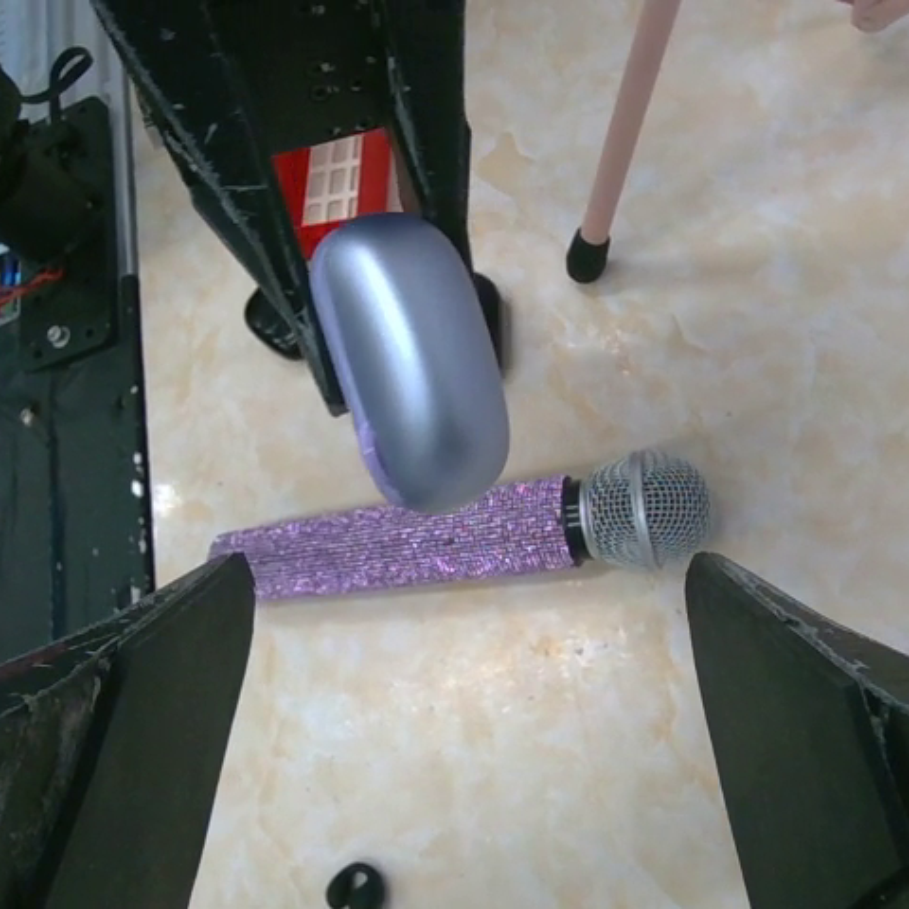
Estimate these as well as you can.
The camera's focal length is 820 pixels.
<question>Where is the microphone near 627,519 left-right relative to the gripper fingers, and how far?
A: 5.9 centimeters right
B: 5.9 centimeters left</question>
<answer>A</answer>
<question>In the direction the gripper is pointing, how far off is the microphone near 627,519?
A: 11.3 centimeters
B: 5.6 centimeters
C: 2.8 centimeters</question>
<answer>A</answer>
